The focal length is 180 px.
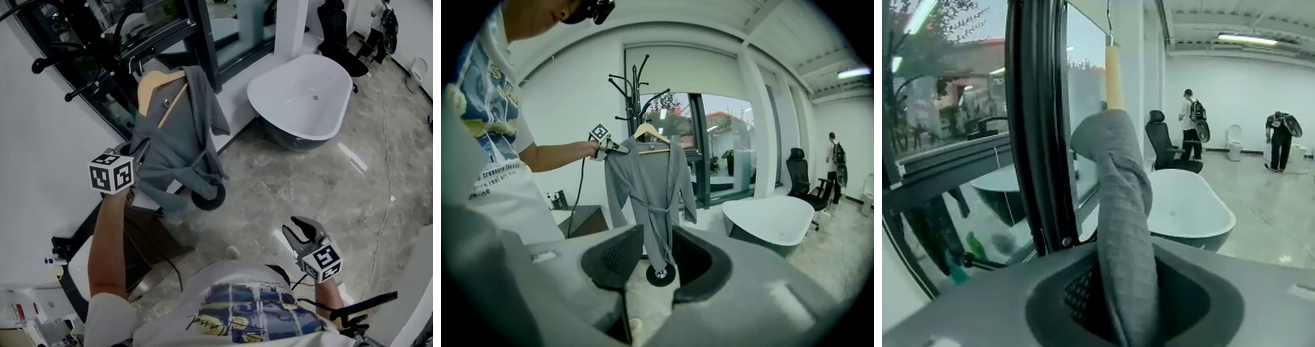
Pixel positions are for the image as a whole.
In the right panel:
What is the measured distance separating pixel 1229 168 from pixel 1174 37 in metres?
3.121

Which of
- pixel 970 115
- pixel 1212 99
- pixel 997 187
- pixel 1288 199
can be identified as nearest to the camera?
pixel 970 115

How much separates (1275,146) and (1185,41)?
3.194 m

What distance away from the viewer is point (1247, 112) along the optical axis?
3.127m

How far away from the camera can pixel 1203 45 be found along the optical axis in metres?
3.018

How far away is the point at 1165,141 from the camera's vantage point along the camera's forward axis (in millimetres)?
2257

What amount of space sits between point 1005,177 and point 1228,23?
3.722 m

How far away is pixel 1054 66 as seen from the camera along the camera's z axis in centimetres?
14.0

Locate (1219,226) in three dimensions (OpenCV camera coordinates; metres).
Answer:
(0.723, 0.348, 0.916)

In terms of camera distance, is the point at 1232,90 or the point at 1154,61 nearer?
the point at 1154,61

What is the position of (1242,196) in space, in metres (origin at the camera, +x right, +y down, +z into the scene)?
(1.993, 0.375, 1.986)

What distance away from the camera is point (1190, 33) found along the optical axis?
2725 millimetres

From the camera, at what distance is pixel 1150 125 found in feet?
7.098

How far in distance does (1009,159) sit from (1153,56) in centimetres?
234.9

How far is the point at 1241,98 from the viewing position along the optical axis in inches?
120.96

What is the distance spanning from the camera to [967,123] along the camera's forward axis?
518mm

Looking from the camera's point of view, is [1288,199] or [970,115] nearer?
[970,115]
